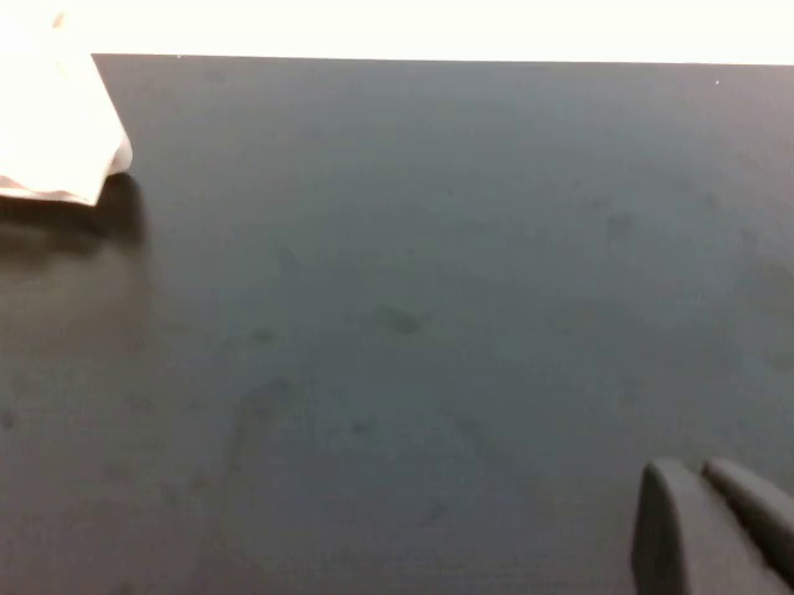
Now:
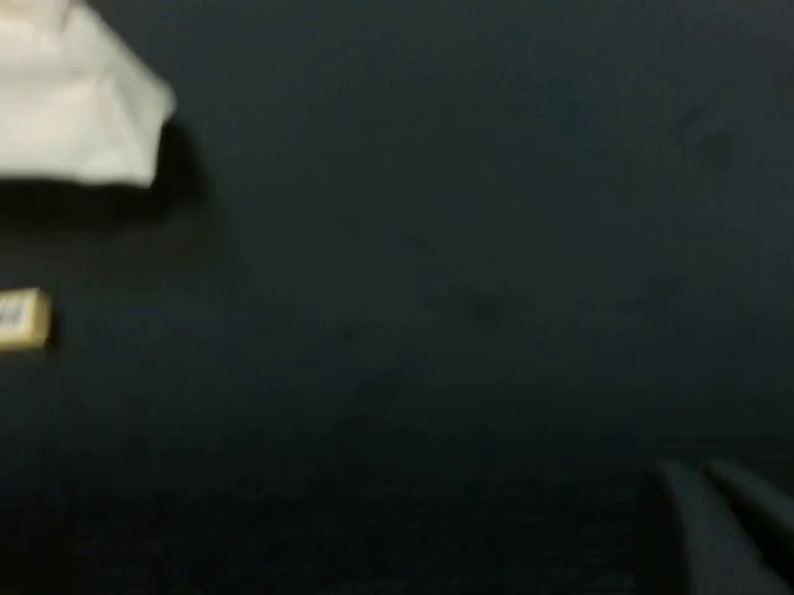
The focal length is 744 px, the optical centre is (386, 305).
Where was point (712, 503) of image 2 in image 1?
on the gripper
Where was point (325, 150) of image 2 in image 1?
[256, 188]
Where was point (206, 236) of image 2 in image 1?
[127, 235]
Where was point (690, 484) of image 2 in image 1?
on the gripper
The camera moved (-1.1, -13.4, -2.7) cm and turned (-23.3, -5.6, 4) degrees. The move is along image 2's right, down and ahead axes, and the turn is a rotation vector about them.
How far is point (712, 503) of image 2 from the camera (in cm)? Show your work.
In image 1: it moves with the camera, so can't triangulate
Estimated depth ≈ 9.6 cm
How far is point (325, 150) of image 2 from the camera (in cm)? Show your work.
In image 1: (256, 188)
Lens distortion: small
With the camera's turn undone = (256, 188) rotated by (23.3, 5.6, -4) degrees = (295, -151)
Disparity in y = -151 - 150 = -301 px
Pixels from centre = -151 - 305 = -456 px
Depth = (focal length × move down - pixels from centre × move ahead) / disparity = (744 × (-13.4) - (-456) × (-2.7)) / (-301) = (-9969.6 - 1231.2) / (-301) = -11200.8 / (-301) = 37.2 cm
